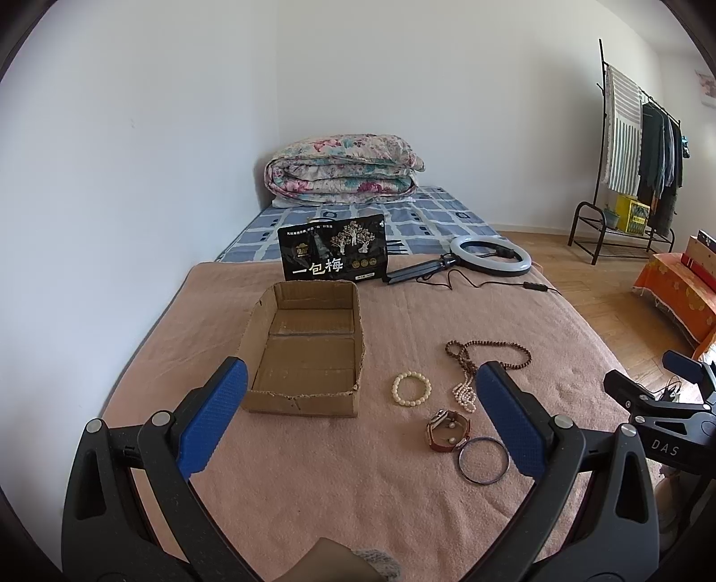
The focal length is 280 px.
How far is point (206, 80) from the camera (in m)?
0.603
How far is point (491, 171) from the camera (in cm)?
166.1
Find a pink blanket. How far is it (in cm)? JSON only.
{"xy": [282, 481], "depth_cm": 25.4}
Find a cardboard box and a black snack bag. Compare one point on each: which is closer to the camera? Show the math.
Cardboard box: at (302, 350), depth ≈ 44.1 cm
Black snack bag: at (349, 249), depth ≈ 60.1 cm
Compare the depths: 44.1 < 60.1
Closer: cardboard box
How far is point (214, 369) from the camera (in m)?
0.399
